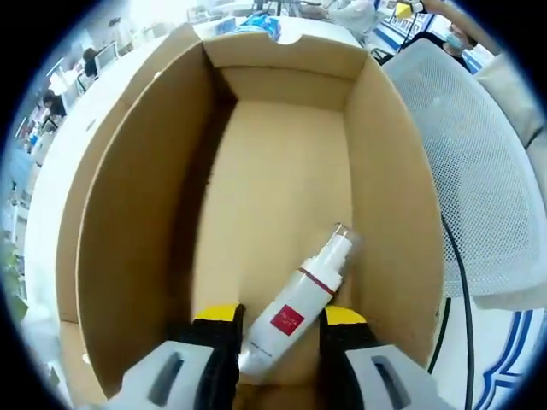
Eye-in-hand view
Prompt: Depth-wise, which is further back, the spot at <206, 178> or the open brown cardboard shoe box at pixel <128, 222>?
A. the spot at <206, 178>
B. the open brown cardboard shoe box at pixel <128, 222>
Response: A.

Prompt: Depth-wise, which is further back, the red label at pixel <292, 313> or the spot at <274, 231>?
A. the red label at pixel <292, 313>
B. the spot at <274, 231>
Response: B.

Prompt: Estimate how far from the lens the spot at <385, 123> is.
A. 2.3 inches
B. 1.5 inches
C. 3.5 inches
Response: C.

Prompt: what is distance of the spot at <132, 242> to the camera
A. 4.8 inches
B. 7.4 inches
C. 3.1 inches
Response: C.

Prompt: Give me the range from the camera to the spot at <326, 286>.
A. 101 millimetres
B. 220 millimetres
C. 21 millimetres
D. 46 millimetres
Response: A.

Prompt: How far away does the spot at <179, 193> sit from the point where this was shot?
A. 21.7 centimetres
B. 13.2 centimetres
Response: B.

